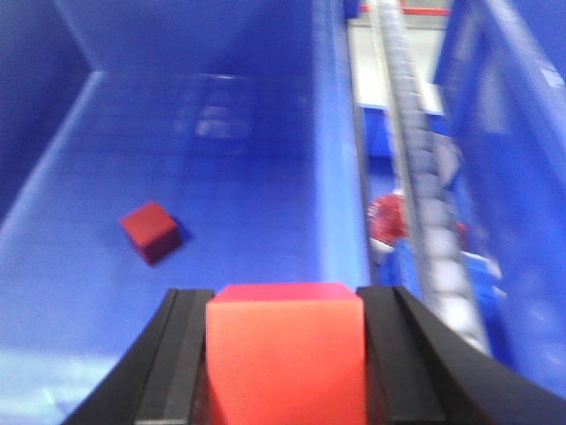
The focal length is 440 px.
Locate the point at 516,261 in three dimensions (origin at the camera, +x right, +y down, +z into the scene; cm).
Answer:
(18.4, 5.1, 35.1)

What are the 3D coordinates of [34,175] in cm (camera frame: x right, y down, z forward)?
(-26.4, -2.3, 46.6)

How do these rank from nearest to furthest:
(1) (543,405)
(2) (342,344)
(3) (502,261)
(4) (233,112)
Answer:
(1) (543,405), (2) (342,344), (3) (502,261), (4) (233,112)

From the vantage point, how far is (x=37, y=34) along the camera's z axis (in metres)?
0.501

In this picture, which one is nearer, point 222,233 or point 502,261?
point 502,261

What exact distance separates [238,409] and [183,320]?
2.2 centimetres

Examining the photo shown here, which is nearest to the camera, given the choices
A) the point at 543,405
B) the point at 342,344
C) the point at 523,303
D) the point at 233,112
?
the point at 543,405

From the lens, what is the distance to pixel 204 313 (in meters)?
0.098

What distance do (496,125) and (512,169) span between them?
0.186 ft

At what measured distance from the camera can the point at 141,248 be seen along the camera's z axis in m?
0.372

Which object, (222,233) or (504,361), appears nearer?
(504,361)

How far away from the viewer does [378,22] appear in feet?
2.465

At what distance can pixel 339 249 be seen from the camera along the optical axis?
205mm

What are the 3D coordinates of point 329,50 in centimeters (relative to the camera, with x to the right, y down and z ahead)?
(3.3, -10.7, 32.2)

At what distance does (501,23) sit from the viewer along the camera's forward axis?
0.353 metres

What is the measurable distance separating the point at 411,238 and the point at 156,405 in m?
0.416

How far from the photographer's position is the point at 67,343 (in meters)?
0.349

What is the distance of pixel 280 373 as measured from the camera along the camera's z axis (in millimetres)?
92

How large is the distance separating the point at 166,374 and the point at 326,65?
0.872 ft

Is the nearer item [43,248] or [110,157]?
[43,248]

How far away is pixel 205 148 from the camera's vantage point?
498 millimetres

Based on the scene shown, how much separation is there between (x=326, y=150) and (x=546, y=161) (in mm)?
165

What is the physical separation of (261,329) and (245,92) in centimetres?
50.3
